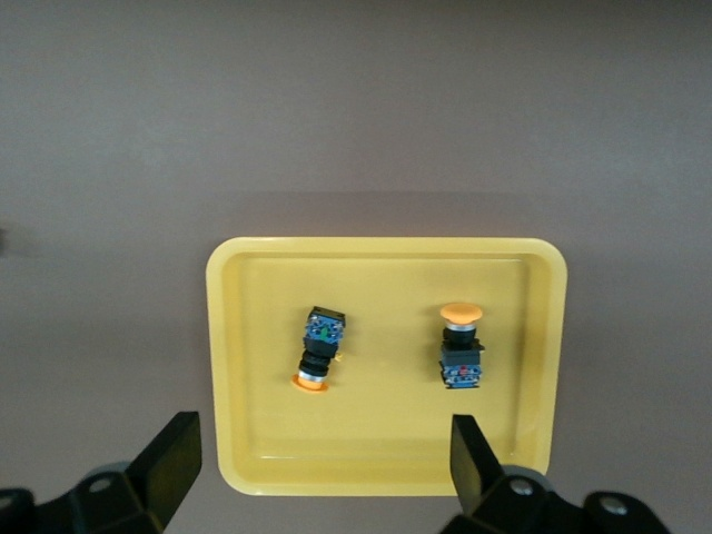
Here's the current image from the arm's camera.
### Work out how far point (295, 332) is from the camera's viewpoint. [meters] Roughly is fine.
0.43 meters.

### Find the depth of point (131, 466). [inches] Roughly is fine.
5 inches.

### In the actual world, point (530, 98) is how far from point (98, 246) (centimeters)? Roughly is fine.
43 centimeters.

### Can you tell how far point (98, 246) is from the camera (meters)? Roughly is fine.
0.42 meters.

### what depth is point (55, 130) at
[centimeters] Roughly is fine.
40 centimeters.

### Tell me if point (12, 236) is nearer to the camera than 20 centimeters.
No.

